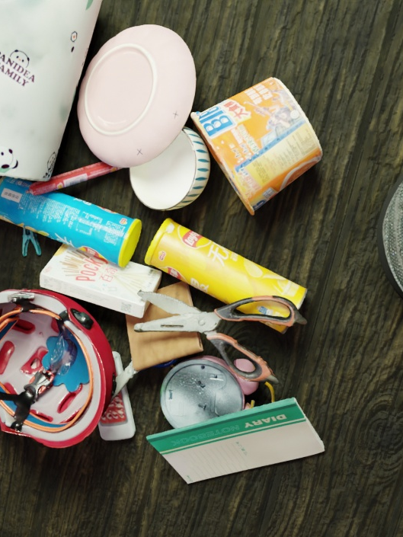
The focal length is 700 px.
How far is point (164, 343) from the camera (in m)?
0.98
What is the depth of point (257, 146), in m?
0.83
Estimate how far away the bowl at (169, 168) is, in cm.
94.2
